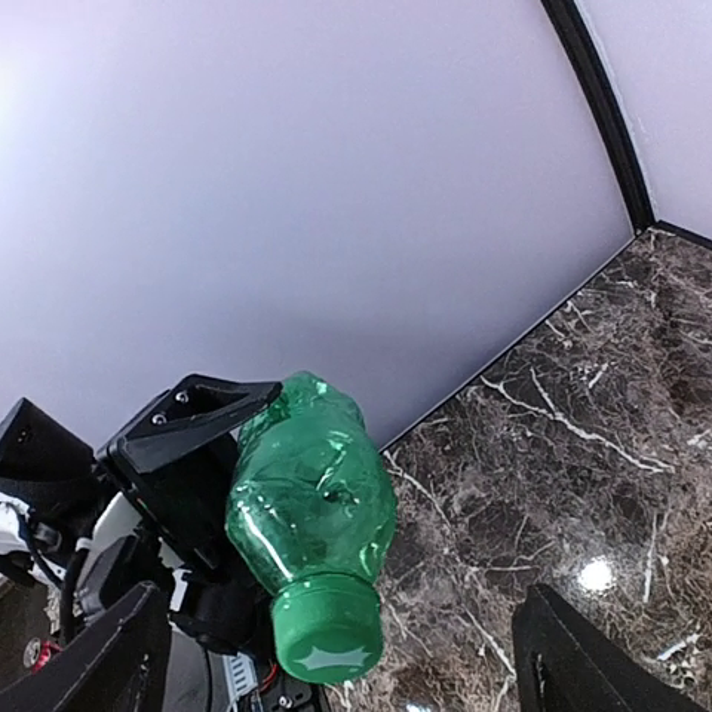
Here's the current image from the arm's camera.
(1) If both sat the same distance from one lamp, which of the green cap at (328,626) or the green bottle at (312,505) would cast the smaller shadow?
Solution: the green cap
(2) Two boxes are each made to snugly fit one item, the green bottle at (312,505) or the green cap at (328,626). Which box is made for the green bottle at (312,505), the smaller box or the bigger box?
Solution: the bigger box
